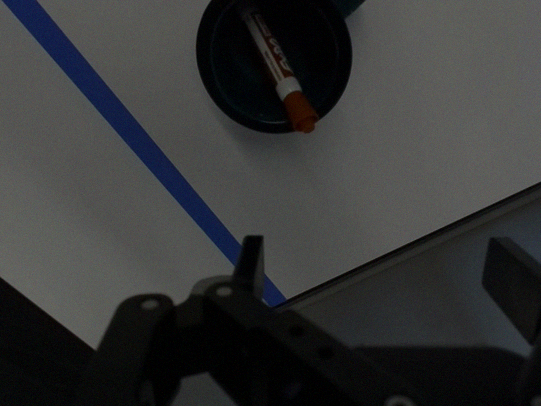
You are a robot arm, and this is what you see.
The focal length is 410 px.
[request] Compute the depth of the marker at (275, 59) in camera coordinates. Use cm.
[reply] 29 cm.
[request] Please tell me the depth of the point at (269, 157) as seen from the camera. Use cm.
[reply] It's about 41 cm away.
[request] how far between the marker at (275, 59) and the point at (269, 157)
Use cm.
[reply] Best guess: 13 cm.
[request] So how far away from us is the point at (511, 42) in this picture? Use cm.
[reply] Close to 35 cm.
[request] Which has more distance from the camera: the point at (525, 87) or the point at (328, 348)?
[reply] That would be the point at (525, 87).
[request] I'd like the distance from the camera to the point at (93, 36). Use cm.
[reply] That's 35 cm.
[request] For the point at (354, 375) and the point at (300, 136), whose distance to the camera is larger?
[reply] The point at (300, 136), by depth.
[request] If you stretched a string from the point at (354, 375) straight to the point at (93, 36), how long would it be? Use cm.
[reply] 37 cm
